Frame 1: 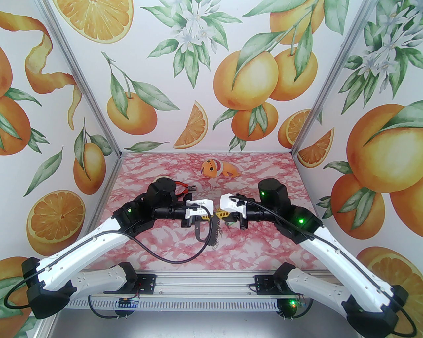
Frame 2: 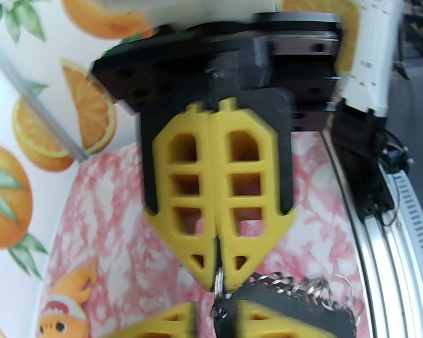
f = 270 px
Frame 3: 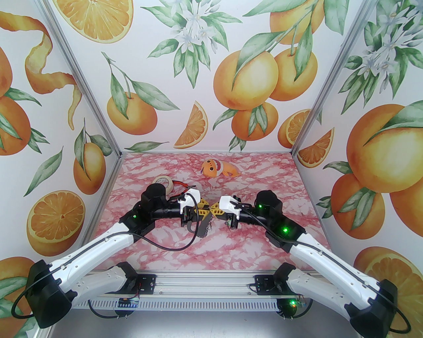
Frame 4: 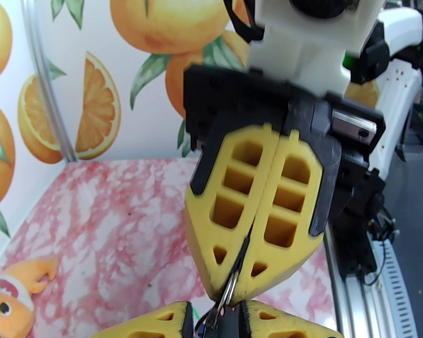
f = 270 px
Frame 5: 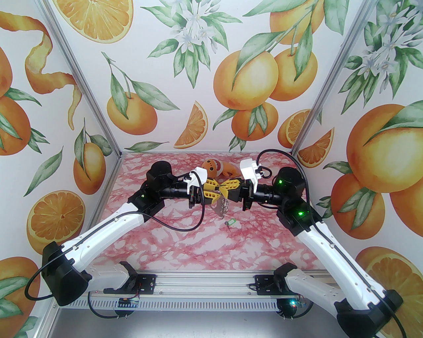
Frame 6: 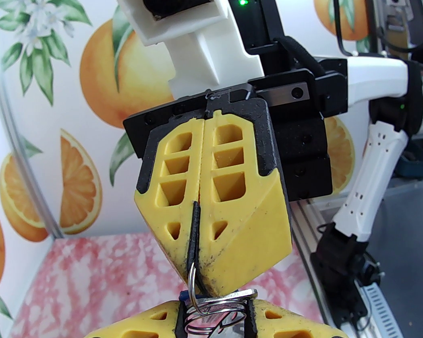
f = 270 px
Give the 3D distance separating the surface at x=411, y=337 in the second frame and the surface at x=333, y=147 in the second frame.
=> 15.3 inches
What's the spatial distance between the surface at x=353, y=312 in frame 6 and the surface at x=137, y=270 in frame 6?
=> 19.0 inches
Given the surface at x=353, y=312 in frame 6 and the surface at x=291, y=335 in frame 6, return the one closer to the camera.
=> the surface at x=291, y=335 in frame 6
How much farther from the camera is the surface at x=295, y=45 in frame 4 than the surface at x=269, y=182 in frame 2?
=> 0.9 inches
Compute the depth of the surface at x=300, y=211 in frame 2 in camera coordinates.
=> 17.3 inches
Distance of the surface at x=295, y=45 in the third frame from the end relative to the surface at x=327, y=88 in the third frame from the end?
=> 1.1 inches
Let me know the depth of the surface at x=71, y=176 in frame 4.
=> 28.2 inches
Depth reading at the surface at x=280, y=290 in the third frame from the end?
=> 14.9 inches
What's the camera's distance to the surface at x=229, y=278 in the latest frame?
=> 3.2 inches
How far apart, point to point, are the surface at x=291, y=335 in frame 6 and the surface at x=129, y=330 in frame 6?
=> 1.9 inches
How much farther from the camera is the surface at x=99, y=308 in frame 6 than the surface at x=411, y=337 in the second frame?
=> 10.4 inches
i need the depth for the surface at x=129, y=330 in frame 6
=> 2.6 inches
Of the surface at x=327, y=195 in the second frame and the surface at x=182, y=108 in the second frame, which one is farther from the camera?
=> the surface at x=327, y=195 in the second frame
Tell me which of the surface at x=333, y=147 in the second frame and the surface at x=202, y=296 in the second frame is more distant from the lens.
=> the surface at x=333, y=147 in the second frame
